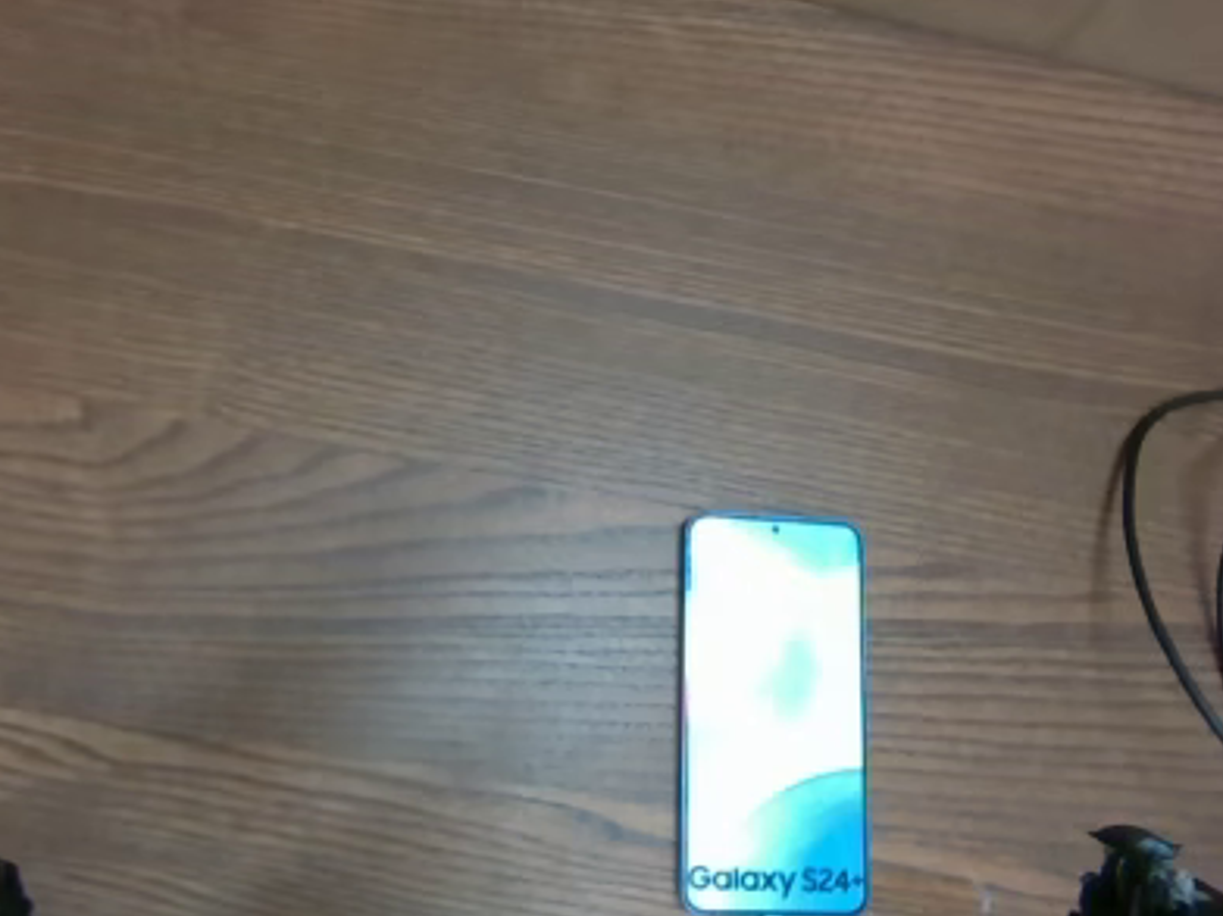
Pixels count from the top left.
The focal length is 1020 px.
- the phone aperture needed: 7.4 centimeters.
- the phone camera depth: 39.9 centimeters.
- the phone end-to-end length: 15.6 centimeters.
